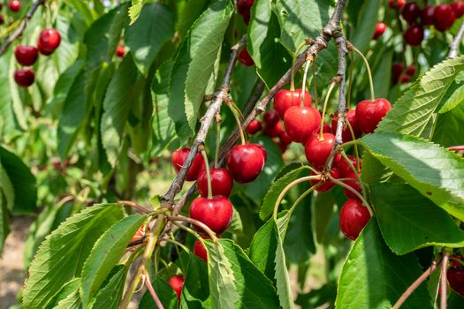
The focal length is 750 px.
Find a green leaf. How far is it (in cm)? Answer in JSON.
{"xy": [149, 34], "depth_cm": 54.0}
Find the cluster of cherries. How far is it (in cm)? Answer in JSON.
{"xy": [33, 54], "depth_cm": 73.7}
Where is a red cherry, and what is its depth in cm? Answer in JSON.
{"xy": [212, 213], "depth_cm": 40.0}
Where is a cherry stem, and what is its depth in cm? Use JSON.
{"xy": [324, 109], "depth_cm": 42.0}
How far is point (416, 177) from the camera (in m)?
0.346
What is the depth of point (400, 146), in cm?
36.6
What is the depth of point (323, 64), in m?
0.465
